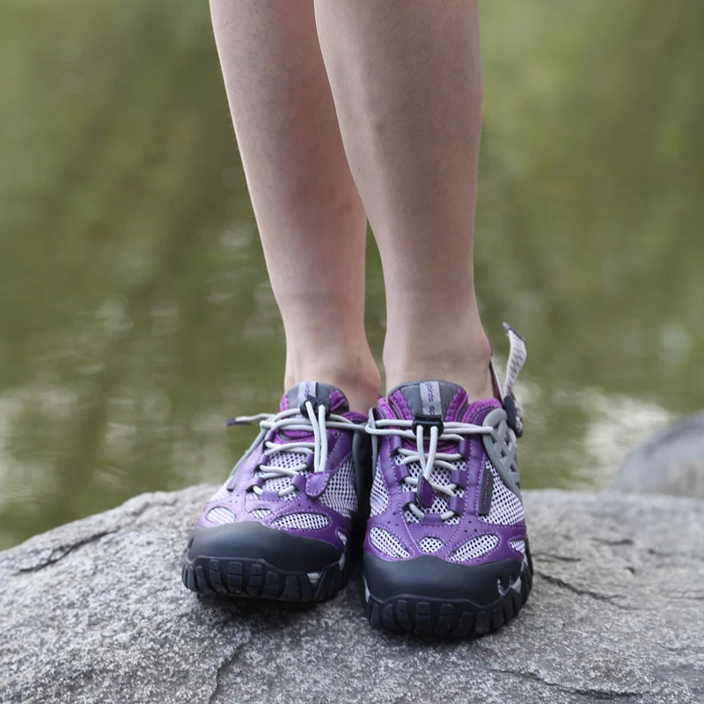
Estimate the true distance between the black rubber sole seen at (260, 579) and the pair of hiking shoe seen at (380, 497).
Approximately 9.9 cm
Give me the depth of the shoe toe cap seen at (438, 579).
Approximately 74.6 cm
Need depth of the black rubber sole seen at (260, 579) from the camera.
Approximately 75.0 cm
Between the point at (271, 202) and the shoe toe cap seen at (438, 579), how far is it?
Approximately 28.3 cm
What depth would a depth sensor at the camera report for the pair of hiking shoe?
Approximately 80.1 cm
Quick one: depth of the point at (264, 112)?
Approximately 83.7 cm
